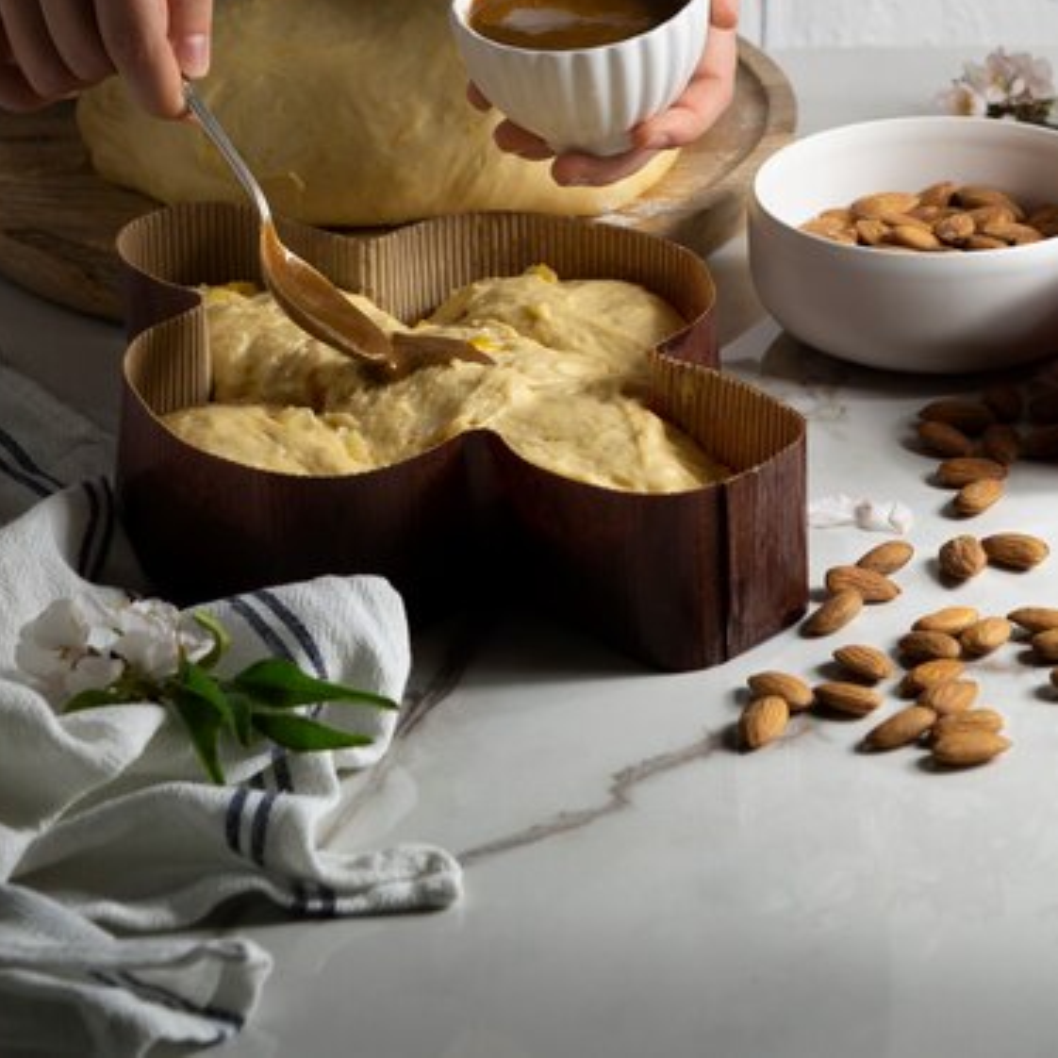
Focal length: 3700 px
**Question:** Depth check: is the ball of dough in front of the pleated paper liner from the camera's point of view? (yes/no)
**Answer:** No

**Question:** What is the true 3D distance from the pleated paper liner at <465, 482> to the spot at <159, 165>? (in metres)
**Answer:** Approximately 0.32 m

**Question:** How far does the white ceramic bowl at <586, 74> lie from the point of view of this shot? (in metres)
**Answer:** Approximately 1.29 m

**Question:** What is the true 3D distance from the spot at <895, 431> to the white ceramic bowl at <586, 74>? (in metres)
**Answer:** Approximately 0.17 m

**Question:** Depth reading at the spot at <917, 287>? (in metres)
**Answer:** Approximately 1.32 m

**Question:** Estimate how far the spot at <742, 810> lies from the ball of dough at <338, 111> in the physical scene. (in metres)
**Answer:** Approximately 0.42 m

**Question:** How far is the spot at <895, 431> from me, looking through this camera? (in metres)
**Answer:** Approximately 1.33 m

